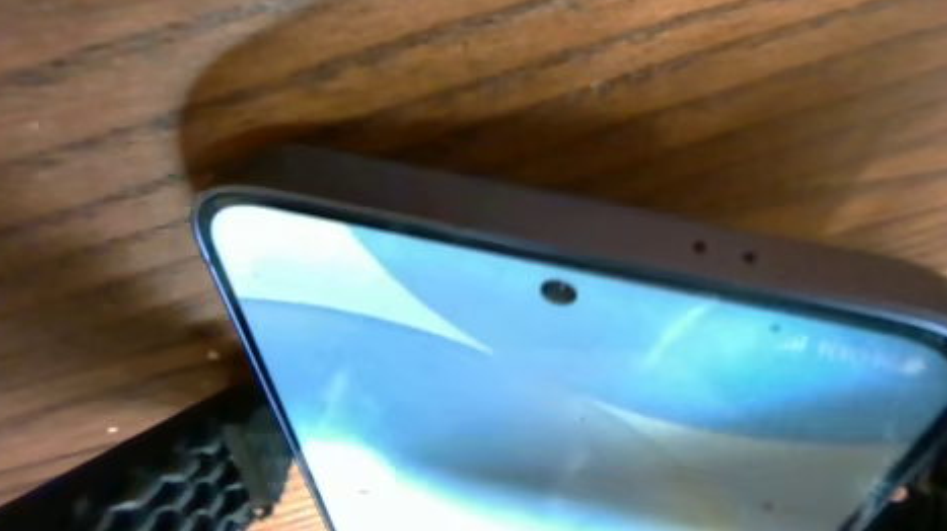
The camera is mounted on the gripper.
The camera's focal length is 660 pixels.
* **the phone near (568, 371) L-R distance from jaws (cm):** right by 0.2
